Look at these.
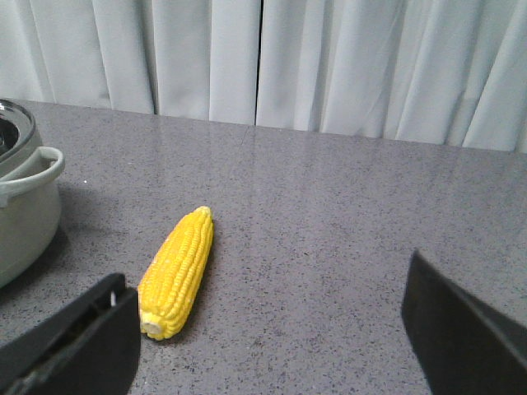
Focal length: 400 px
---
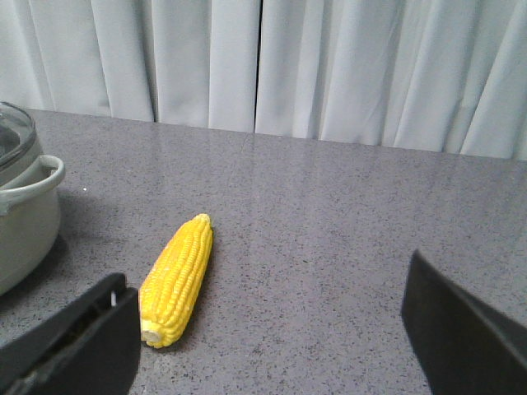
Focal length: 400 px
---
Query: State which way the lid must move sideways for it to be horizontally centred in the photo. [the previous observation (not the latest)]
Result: right
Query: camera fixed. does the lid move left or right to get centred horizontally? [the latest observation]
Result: right
